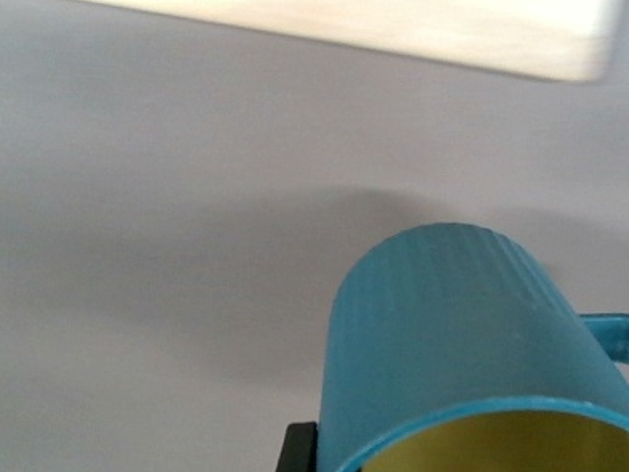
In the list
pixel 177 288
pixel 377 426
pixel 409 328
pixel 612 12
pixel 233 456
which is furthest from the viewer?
pixel 233 456

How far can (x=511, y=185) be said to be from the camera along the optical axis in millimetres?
249

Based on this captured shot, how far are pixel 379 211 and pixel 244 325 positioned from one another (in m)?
0.08

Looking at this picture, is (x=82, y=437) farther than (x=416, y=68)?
Yes

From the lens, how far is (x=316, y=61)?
245 millimetres

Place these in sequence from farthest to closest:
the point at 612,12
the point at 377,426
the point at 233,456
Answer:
the point at 233,456 > the point at 612,12 > the point at 377,426

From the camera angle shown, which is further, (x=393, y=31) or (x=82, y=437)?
(x=82, y=437)

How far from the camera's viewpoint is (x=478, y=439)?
0.19 m

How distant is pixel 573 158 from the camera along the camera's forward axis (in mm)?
241

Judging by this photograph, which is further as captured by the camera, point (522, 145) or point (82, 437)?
point (82, 437)

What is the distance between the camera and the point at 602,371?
126 mm

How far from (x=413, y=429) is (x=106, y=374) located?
22.4 cm

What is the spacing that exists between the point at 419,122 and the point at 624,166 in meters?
0.08

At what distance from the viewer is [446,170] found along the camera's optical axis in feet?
0.82

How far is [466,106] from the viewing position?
9.47 inches

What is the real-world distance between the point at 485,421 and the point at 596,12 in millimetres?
149

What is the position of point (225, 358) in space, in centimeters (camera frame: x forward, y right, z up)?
(29.1, -4.0, -5.7)

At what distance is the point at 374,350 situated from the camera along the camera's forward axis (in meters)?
0.14

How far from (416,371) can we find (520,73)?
145 mm

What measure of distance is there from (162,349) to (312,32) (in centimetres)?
15.8

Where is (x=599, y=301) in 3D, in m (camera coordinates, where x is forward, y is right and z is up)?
(0.257, 0.122, -0.028)

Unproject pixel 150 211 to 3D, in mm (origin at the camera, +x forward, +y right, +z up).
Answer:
(274, -70, 11)

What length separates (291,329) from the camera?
28.3 centimetres
